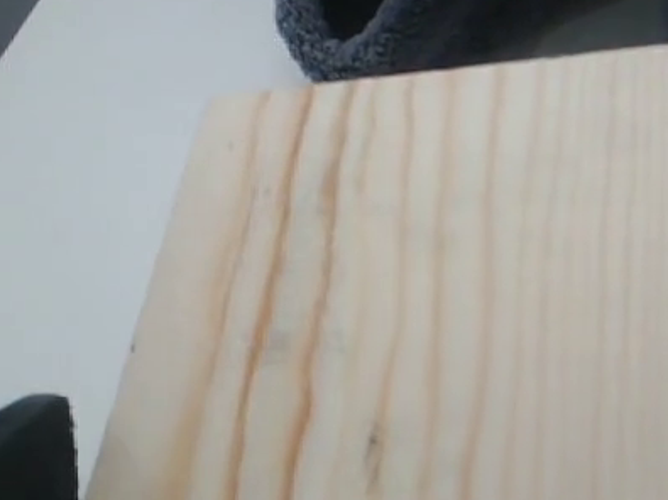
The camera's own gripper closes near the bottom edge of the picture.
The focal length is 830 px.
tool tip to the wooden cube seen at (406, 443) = 2.4 cm
